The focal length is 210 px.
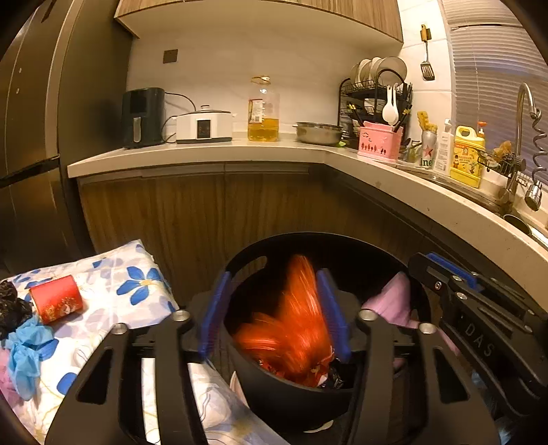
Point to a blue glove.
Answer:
(24, 352)

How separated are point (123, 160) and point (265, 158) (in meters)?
0.491

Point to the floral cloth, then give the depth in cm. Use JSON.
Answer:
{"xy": [102, 291], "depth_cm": 24.8}

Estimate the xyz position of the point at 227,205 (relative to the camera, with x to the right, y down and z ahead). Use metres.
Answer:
(-0.158, -0.066, 0.722)

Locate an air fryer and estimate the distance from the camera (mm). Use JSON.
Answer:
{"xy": [142, 116], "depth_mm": 758}

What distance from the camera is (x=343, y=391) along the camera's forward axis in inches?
3.80

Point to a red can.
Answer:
[57,300]

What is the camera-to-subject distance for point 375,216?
47.9 centimetres

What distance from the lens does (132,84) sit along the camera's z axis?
32.83 inches

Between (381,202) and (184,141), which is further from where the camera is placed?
(184,141)

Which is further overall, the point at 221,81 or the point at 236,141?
the point at 221,81

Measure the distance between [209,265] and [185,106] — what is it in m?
0.872

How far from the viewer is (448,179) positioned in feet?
1.976

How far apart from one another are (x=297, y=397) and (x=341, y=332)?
0.288 feet

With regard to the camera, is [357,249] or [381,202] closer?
[357,249]

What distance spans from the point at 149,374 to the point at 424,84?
1.336 metres

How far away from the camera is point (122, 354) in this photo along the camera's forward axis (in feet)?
0.165

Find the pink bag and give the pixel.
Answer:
(393, 301)

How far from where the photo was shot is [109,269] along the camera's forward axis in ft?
0.990

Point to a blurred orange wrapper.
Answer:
(294, 322)

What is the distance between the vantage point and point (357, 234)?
0.564 metres

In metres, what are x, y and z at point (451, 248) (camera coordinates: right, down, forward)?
(0.298, 0.041, 0.258)

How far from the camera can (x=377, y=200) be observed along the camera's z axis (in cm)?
46.5
